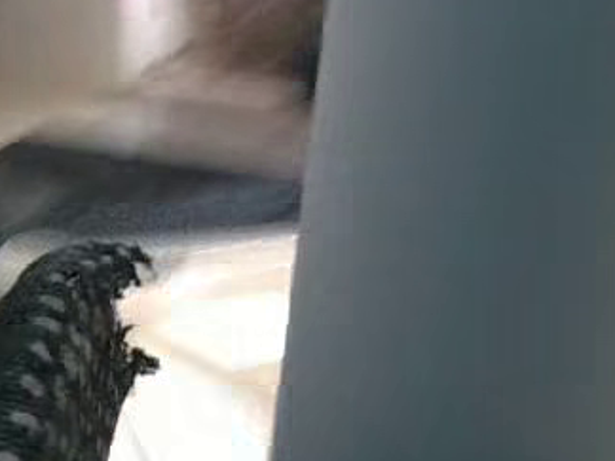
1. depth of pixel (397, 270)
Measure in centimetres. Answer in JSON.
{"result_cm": 6.4}
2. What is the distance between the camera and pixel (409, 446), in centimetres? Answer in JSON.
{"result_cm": 6.4}
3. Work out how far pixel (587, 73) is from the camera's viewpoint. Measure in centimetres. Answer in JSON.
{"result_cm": 5.6}
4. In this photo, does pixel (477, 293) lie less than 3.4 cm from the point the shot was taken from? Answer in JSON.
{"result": false}
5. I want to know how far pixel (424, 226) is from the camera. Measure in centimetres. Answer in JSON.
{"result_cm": 6.3}
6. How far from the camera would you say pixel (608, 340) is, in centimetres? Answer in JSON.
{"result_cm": 6.3}
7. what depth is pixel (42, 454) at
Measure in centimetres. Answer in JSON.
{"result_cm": 6.2}
